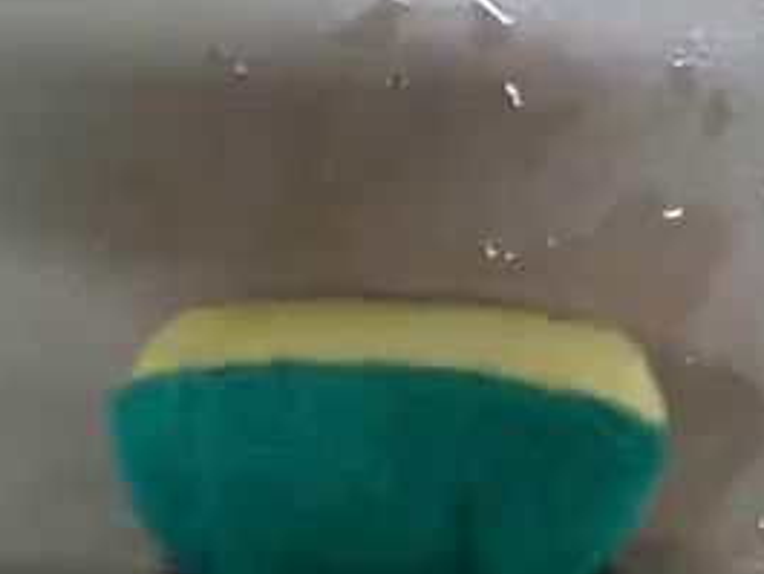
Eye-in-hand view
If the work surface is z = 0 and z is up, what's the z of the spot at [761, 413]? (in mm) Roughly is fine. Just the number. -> 0
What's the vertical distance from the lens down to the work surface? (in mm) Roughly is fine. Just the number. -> 155
